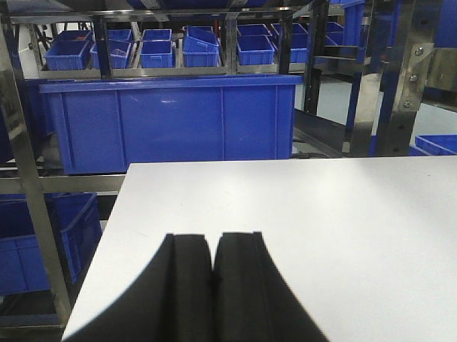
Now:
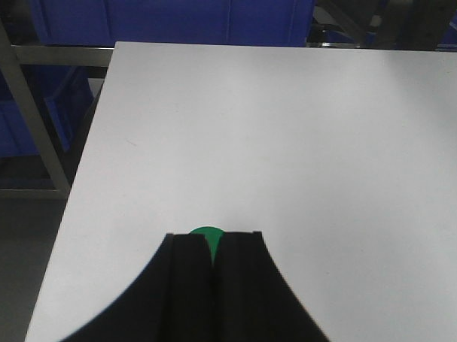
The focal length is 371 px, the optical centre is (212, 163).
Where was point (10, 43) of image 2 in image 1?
[38, 175]
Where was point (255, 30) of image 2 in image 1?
[246, 151]
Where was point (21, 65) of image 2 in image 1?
[44, 194]
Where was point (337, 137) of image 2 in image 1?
[324, 222]
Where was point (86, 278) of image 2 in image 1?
out of view
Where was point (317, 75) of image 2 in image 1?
[301, 178]
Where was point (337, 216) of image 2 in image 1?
[332, 284]
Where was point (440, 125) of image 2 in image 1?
[415, 209]
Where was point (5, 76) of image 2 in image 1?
[29, 205]
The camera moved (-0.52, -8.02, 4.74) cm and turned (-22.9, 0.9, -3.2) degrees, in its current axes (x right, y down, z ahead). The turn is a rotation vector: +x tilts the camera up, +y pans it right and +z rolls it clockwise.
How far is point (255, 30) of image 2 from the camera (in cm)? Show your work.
In image 1: (246, 151)
Lens distortion: small
With the camera's turn undone = (246, 151) rotated by (22.9, -0.9, 3.2) degrees = (248, -6)
Disparity in y = -6 − 30 = -36 px
Pixels from centre = -6 − 163 = -169 px
Depth = (focal length × move down − pixels from centre × move ahead) ÷ disparity = (371 × (-8.02) − (-169) × 4.74) ÷ (-36) = (-2975.42 − (-801.06)) ÷ (-36) = -2174.36 ÷ (-36) = 60.4 cm
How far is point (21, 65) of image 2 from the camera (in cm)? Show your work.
In image 1: (44, 194)
Lens distortion: small
With the camera's turn undone = (44, 194) rotated by (22.9, -0.9, 3.2) degrees = (30, 31)
Disparity in y = 31 − 65 = -34 px
Pixels from centre = 31 − 163 = -132 px
Depth = (focal length × move down − pixels from centre × move ahead) ÷ disparity = (371 × (-8.02) − (-132) × 4.74) ÷ (-34) = (-2975.42 − (-625.68)) ÷ (-34) = -2349.74 ÷ (-34) = 69.1 cm
